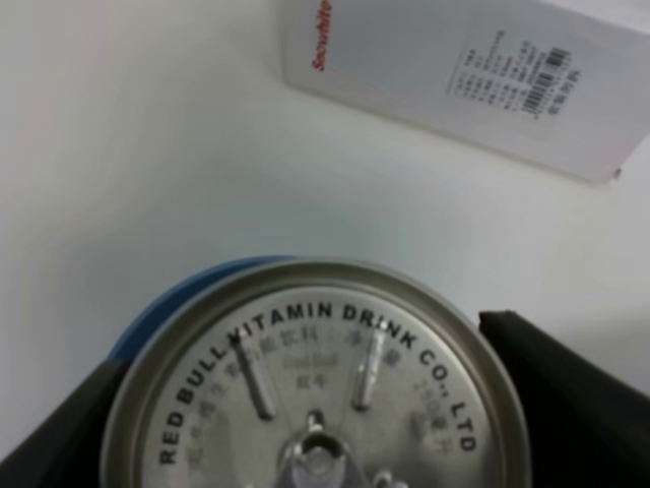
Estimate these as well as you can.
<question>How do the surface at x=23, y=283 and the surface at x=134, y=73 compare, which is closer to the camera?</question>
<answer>The surface at x=23, y=283</answer>
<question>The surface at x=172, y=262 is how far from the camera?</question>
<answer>About 26.5 cm</answer>
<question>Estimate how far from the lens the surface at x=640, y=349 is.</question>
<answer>About 25.8 cm</answer>
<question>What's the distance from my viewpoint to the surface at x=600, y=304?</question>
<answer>About 26.4 cm</answer>
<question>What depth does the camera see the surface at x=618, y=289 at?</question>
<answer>About 26.7 cm</answer>
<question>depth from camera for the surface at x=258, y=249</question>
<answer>About 26.8 cm</answer>
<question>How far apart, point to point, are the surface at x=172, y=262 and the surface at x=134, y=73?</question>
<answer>About 10.2 cm</answer>
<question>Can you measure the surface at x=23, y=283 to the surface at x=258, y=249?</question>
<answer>About 9.8 cm</answer>
